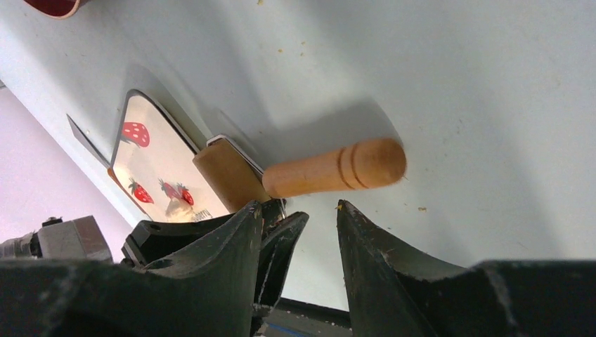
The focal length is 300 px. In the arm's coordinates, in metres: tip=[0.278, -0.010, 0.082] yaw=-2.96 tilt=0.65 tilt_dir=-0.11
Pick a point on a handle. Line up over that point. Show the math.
Handle: at (365, 165)
Spot straight below the gripper: (351, 152)
Gap right in the image: about 0.012 m
Gap up in the image: about 0.000 m
Image right, in the arm's axes = (cos(yaw), sin(yaw)) = (cos(-2.96), sin(-2.96)) = (-0.984, -0.181)
Image up, in the arm's axes = (-sin(yaw), cos(yaw)) = (0.181, -0.984)
Move = gap right * image right + gap up * image up = 0.012 * (-0.984, -0.181) + 0.000 * (0.181, -0.984) = (-0.012, -0.002) m
New position = tip + move = (0.278, -0.010) + (-0.012, -0.002) = (0.266, -0.012) m
Length of the move = sqrt((-0.012)^2 + (-0.002)^2) = 0.012 m
Lined up to begin with (within 0.02 m)? 0.012 < 0.02, so yes
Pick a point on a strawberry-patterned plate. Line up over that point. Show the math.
Strawberry-patterned plate: at (156, 173)
Spot straight below the gripper: (351, 152)
Gap right in the image: about -0.320 m
Gap up in the image: about -0.192 m
Image right, in the arm's axes = (cos(yaw), sin(yaw)) = (cos(-2.96), sin(-2.96)) = (-0.984, -0.181)
Image up, in the arm's axes = (-sin(yaw), cos(yaw)) = (0.181, -0.984)
Move = gap right * image right + gap up * image up = -0.320 * (-0.984, -0.181) + (-0.192) * (0.181, -0.984) = (0.280, 0.247) m
New position = tip + move = (0.278, -0.010) + (0.280, 0.247) = (0.558, 0.237) m
Length of the move = sqrt(0.280^2 + 0.247^2) = 0.373 m
Lined up to begin with (within 0.02 m)? 0.373 >= 0.02, so no
